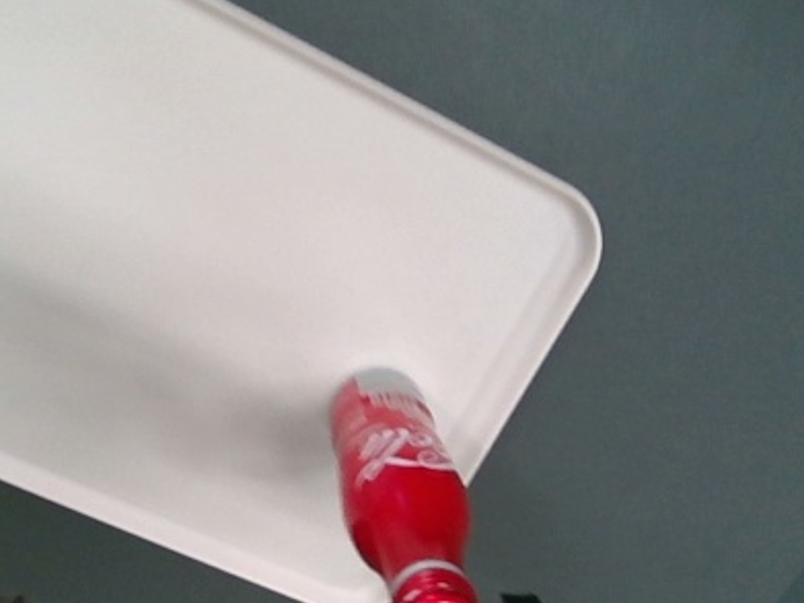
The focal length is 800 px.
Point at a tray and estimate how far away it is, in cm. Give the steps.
Location: (87, 256)
Edges: (66, 505), (264, 26)
Apparent size = √((264 - 66)² + (505 - 26)²) = 518 px
Physical size ≈ 23.8 cm
Depth = focal length · physical size / apparent size = 800 · 23.8 / 518 = 36.8 cm
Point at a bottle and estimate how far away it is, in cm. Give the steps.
Location: (406, 505)
Edges: (355, 543), (465, 491)
Apparent size = √((465 - 355)² + (543 - 491)²) = 122 px
Physical size ≈ 4.3 cm
Depth = focal length · physical size / apparent size = 800 · 4.3 / 122 = 28.2 cm
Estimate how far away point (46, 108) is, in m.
0.327
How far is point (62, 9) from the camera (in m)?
0.315
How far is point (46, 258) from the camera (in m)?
0.347
